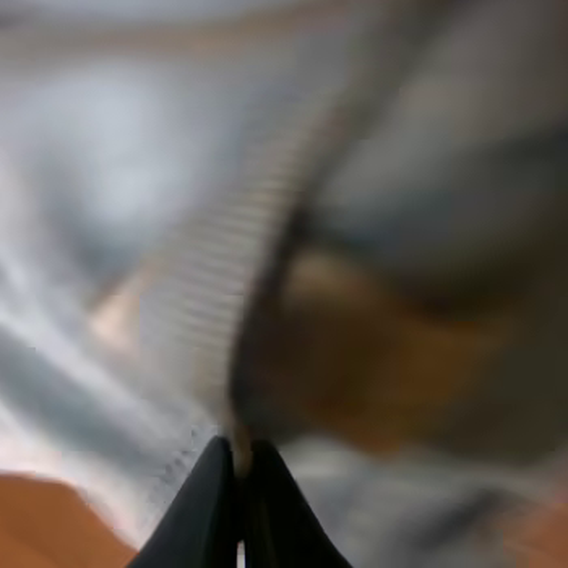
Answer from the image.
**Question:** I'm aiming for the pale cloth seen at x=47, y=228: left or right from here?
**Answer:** Left, no doubt.

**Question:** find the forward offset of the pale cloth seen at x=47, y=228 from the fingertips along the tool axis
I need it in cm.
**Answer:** Something like 8 cm.

